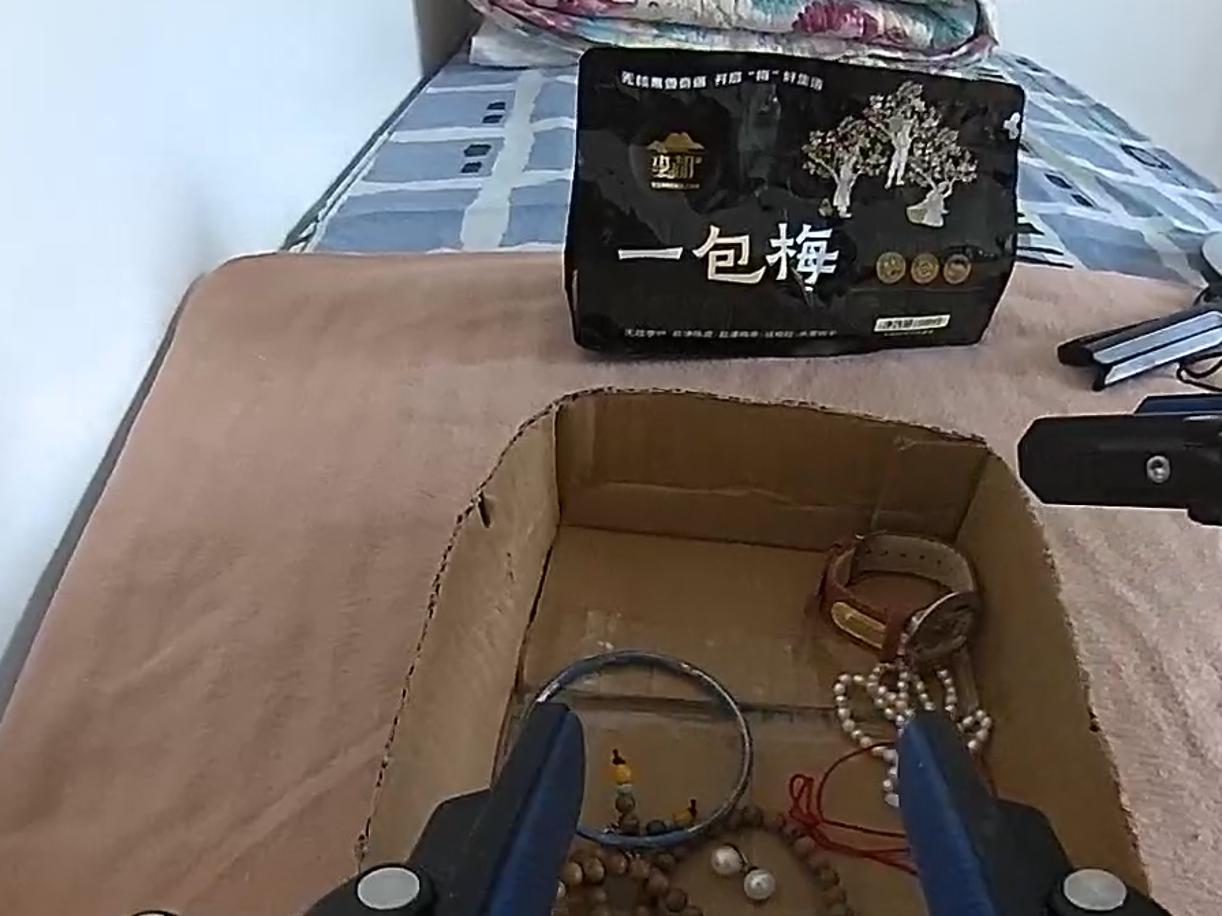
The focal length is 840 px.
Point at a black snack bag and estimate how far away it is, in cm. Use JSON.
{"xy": [758, 204], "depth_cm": 38.1}
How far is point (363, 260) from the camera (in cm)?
45.3
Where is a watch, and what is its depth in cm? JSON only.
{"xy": [925, 635], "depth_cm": 26.6}
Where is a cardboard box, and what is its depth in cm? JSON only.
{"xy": [675, 524], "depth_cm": 31.5}
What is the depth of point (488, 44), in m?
0.890
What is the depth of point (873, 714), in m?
0.265
